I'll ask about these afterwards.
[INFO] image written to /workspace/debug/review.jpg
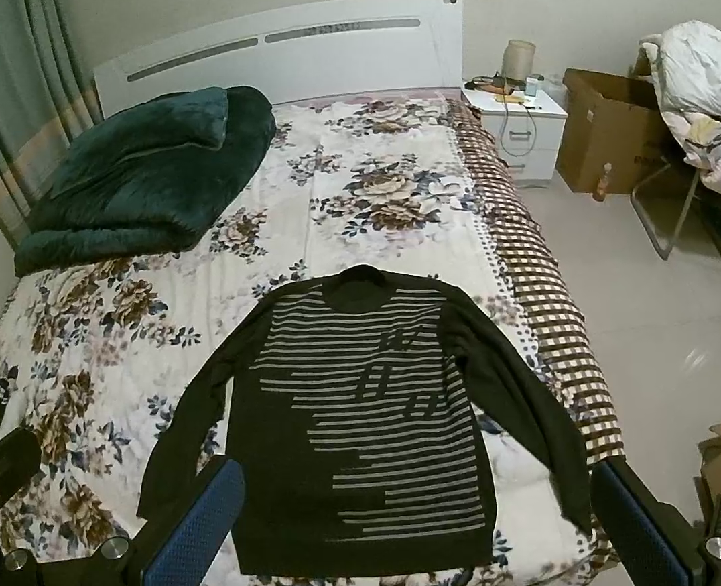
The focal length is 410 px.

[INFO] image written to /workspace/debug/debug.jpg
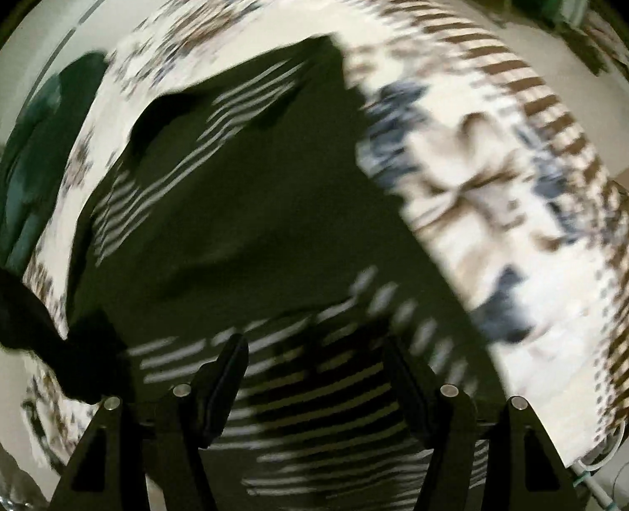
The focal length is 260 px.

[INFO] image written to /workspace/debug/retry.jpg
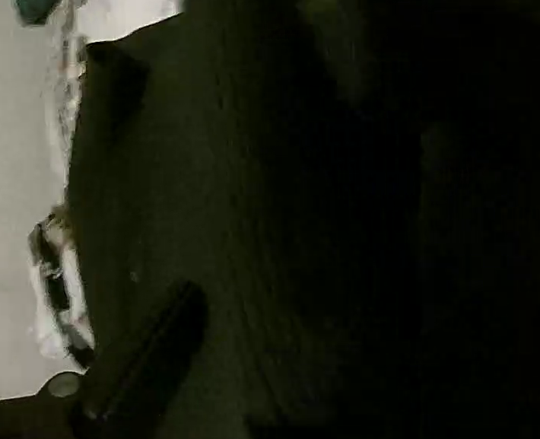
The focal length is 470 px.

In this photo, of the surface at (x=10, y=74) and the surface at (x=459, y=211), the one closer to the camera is the surface at (x=459, y=211).
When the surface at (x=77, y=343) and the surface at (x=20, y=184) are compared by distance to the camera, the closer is the surface at (x=77, y=343).
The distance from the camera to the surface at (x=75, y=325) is 2.9 feet.
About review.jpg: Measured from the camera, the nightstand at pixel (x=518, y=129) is 5.2 feet away.
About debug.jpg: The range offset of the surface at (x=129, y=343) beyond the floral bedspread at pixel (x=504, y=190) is 0.2 feet.
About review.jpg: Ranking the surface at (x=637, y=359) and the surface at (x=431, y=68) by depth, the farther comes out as the surface at (x=431, y=68).
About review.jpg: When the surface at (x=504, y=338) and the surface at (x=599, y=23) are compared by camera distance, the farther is the surface at (x=599, y=23).
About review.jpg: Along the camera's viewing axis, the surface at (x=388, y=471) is 2.0 feet out.
